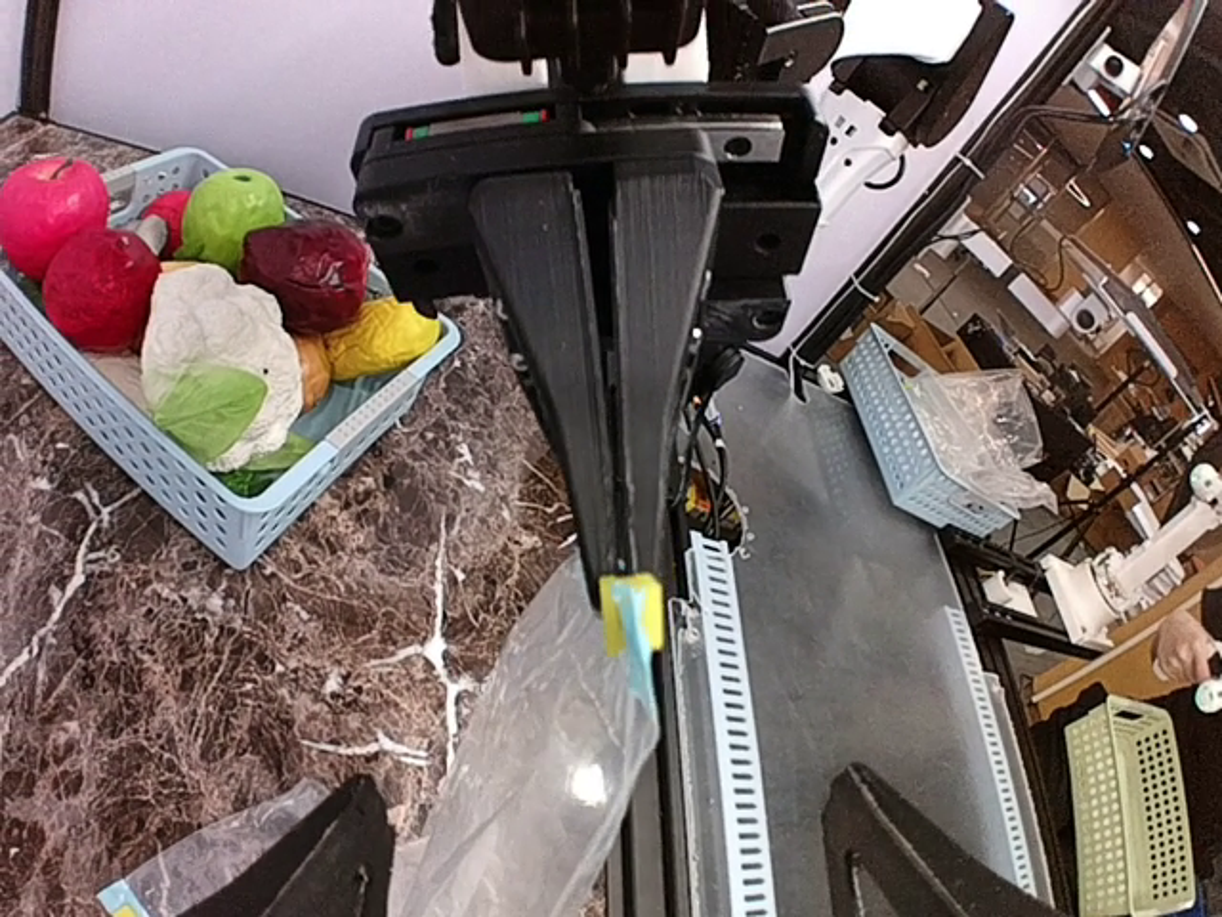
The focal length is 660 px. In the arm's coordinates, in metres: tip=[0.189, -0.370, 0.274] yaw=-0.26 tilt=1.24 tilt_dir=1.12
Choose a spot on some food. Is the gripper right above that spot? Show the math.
Food: at (312, 262)
Going straight down, the gripper lands at: (356, 900)
Offset right in the picture ≈ -0.120 m
Offset up in the picture ≈ 0.302 m
Picture right, in the arm's axes = (cos(yaw), sin(yaw)) = (cos(-0.26), sin(-0.26)) = (0.966, -0.257)
Picture up, in the arm's axes = (-sin(yaw), cos(yaw)) = (0.257, 0.966)
Move = offset right * picture right + offset up * picture up = -0.120 * (0.966, -0.257) + 0.302 * (0.257, 0.966) = (-0.038, 0.323) m
Goal = tip + move = (0.189, -0.370) + (-0.038, 0.323) = (0.151, -0.047) m
Length of the move = sqrt((-0.038)^2 + 0.323^2) = 0.325 m
Lined up (within 0.02 m)? 0.325 >= 0.02, so no
